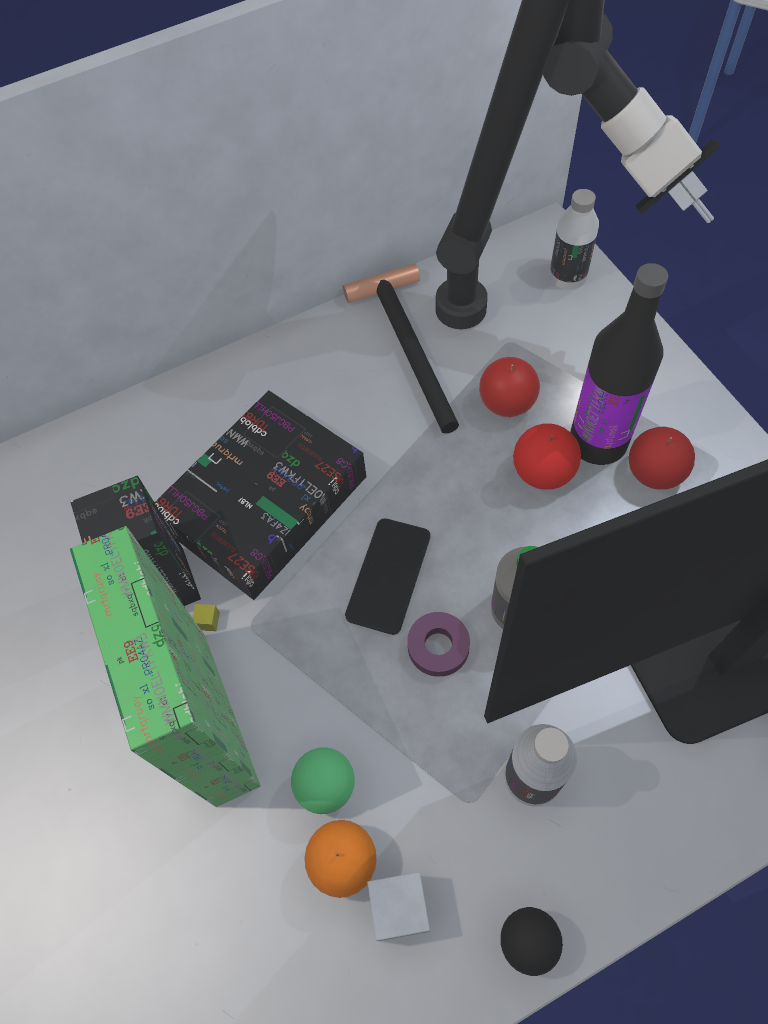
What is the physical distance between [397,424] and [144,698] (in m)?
0.566

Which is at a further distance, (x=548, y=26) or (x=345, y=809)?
(x=345, y=809)

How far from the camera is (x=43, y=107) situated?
2.656ft

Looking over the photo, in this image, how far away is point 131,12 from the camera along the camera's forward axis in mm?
2848

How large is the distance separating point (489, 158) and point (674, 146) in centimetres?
19.6

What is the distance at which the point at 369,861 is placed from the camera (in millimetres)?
821

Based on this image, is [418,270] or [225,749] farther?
[418,270]

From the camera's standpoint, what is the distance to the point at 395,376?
1.155m

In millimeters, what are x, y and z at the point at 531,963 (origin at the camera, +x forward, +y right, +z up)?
(773, 136, -417)

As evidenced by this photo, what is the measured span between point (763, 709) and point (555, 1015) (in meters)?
0.845

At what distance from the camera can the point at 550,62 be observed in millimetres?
832

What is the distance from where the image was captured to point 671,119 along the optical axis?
85.5 centimetres

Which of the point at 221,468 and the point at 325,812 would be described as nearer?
the point at 325,812

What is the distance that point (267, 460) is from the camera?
3.381 ft

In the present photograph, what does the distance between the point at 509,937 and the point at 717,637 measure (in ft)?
1.317

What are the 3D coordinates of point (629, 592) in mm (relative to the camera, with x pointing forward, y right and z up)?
(607, 178, -58)

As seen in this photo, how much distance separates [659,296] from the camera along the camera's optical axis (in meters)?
0.836
